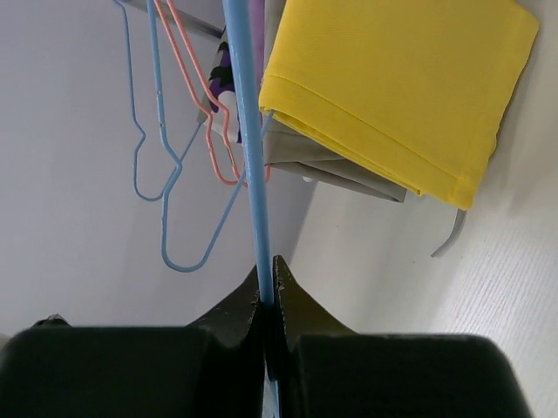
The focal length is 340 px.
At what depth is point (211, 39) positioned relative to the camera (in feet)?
1.686

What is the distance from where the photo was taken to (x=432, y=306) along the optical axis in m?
0.419

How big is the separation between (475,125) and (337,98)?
16.8cm

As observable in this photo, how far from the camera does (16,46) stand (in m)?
0.475

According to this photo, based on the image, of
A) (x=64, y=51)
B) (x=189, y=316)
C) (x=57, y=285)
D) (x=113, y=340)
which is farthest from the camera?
(x=189, y=316)

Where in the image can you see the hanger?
[252,174]

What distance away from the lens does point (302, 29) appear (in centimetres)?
26.0

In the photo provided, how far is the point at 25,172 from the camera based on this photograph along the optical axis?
20.76 inches

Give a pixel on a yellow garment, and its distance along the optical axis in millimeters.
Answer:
(400, 86), 296 millimeters

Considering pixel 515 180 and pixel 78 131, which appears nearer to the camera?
pixel 515 180

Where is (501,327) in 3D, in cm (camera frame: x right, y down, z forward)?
(22.9, 11.9, 34.7)

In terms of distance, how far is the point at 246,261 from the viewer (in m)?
0.753

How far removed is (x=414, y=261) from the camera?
1.478ft

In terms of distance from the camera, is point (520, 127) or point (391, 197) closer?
point (520, 127)

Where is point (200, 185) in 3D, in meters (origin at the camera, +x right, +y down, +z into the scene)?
(-0.151, -0.051, 0.653)

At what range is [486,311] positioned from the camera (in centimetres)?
36.2

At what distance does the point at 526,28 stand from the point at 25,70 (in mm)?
637

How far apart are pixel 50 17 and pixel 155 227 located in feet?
1.179

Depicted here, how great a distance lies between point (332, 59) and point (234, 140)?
18.5 cm
